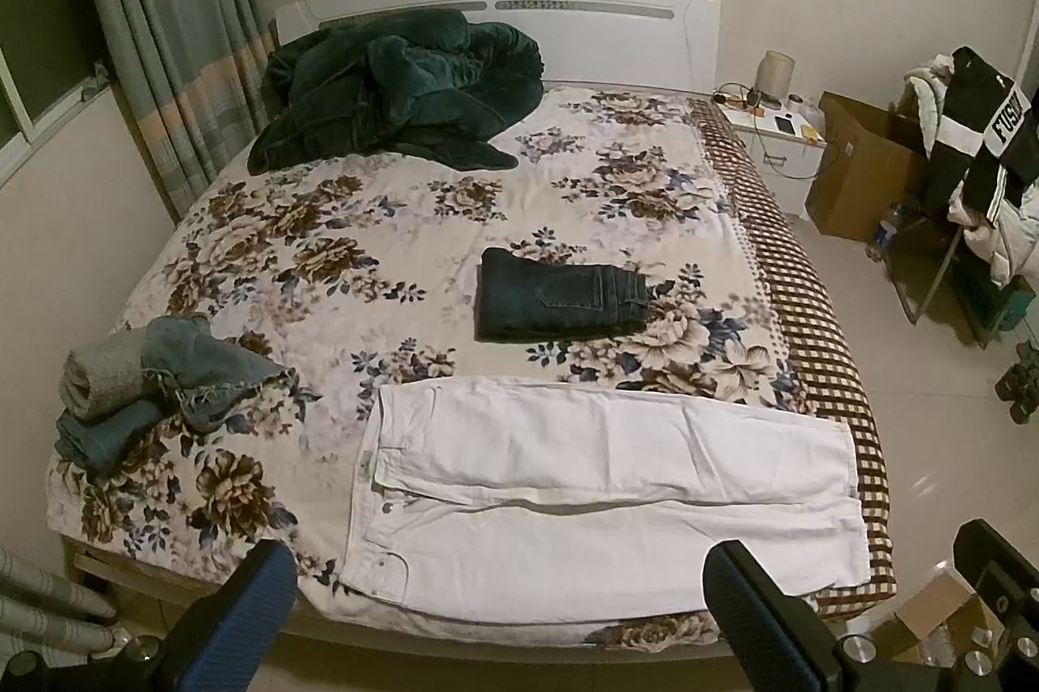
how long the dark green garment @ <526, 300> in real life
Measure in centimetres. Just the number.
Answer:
31
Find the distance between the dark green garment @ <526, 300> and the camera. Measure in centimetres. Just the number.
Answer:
87
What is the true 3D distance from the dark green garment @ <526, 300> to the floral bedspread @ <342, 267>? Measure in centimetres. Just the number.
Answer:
42
